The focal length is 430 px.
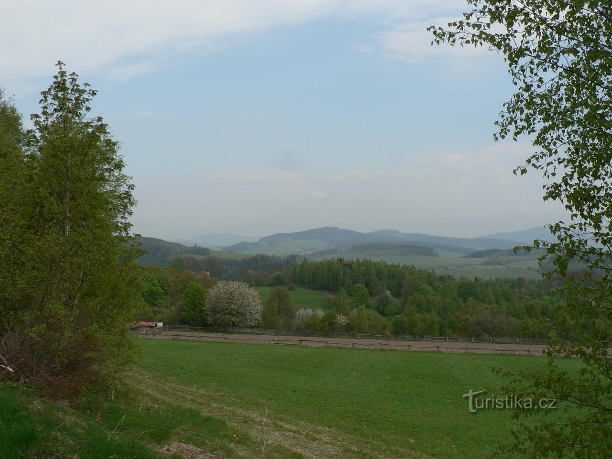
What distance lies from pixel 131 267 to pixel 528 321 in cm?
6497

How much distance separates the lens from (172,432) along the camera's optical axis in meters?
11.0

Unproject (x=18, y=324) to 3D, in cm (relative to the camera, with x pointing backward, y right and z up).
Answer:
(-1185, -796, -263)

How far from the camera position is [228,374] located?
26.9 metres

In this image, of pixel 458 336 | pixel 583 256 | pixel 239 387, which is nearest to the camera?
pixel 583 256

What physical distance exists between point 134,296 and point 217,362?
59.8ft

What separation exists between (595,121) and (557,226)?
1.51 metres

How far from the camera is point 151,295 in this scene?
6806 cm

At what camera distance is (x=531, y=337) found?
6456 centimetres

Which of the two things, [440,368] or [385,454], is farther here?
[440,368]

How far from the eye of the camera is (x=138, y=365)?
26594mm

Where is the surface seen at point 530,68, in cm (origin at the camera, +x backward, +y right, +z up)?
(-704, 369, 266)

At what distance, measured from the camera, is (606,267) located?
6.03 metres

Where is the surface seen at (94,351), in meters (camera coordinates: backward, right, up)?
(-12.31, -6.07, -3.50)

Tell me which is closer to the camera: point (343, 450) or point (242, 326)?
point (343, 450)

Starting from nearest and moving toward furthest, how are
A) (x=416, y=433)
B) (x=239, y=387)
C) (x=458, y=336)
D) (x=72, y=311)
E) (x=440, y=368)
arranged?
1. (x=72, y=311)
2. (x=416, y=433)
3. (x=239, y=387)
4. (x=440, y=368)
5. (x=458, y=336)

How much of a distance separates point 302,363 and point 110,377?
73.0ft

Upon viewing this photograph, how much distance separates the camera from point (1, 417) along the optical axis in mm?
6730

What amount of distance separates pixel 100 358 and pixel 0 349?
2810mm

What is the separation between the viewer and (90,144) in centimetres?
1343

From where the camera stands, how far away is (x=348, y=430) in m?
16.3

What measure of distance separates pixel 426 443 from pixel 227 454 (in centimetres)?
860

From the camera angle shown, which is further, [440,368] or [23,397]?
[440,368]
